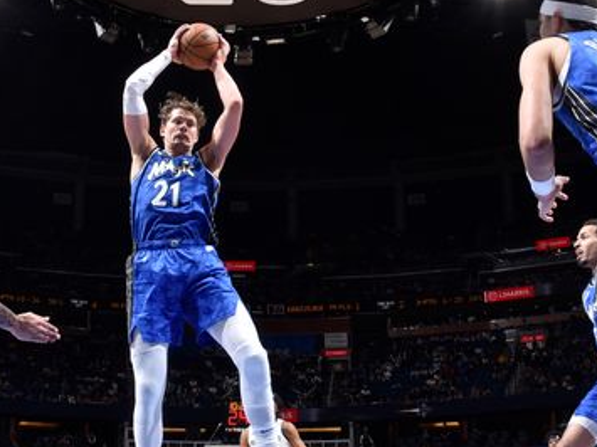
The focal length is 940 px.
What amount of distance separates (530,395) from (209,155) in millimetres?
29803

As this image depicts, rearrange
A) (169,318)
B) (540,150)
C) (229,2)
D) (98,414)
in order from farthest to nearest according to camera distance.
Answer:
(98,414) → (229,2) → (169,318) → (540,150)

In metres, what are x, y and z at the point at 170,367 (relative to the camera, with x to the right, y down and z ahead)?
(-5.18, 5.78, 37.99)

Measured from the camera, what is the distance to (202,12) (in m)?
11.2

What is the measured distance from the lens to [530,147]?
3.42 metres

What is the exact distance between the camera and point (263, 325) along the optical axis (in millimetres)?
40474

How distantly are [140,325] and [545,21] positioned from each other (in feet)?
9.36

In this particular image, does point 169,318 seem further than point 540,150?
Yes

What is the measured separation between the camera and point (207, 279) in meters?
5.55

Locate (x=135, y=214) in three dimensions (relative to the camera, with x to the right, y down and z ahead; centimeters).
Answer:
(-103, -6, 585)

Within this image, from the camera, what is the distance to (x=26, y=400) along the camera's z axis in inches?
1356

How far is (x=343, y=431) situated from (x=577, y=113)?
37.2 m

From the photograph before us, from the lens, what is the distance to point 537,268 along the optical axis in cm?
3751

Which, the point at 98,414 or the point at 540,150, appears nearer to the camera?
the point at 540,150

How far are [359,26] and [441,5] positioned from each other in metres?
13.7

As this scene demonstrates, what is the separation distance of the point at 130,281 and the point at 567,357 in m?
31.9

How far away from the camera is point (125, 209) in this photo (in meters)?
40.0

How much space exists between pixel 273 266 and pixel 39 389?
34.7ft

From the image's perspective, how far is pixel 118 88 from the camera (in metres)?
31.5

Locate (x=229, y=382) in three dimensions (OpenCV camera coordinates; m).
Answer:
(-2.72, 6.18, 36.88)

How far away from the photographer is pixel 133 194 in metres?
5.91

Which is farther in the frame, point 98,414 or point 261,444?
point 98,414

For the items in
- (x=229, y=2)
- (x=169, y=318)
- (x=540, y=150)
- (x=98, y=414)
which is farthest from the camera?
(x=98, y=414)
